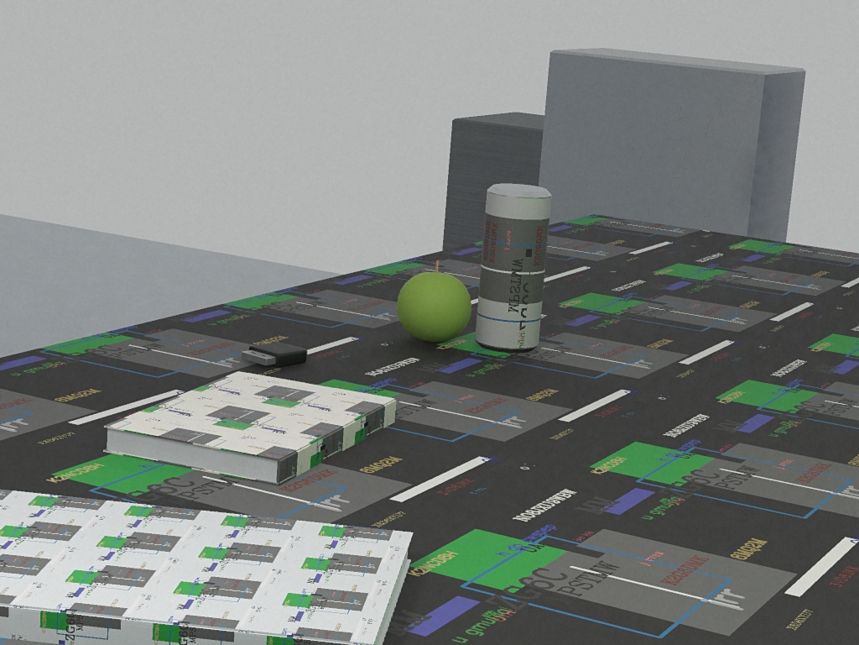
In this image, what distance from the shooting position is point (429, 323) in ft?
4.85

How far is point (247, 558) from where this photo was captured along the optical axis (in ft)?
2.98

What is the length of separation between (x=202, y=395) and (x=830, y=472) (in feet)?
1.39

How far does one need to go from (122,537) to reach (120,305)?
4751mm

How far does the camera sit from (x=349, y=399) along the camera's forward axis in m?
1.23

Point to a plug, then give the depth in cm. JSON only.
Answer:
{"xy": [275, 354], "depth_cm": 137.5}

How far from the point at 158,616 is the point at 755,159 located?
185.7cm

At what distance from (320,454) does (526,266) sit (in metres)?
0.39

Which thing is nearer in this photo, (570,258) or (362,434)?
(362,434)

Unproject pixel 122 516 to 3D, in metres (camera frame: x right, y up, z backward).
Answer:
(-0.163, -0.103, -0.957)

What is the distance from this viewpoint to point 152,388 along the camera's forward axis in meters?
1.29

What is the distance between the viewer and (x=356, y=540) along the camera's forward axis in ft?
3.11

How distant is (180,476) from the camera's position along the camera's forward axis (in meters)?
1.09

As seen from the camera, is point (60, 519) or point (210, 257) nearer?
point (60, 519)

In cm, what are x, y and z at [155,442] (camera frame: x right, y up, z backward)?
(-16.9, -7.4, -111.4)

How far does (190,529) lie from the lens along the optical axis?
0.94 meters

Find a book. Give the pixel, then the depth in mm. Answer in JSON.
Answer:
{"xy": [252, 427], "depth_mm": 1146}

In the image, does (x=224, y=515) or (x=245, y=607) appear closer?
(x=245, y=607)

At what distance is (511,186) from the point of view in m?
1.49
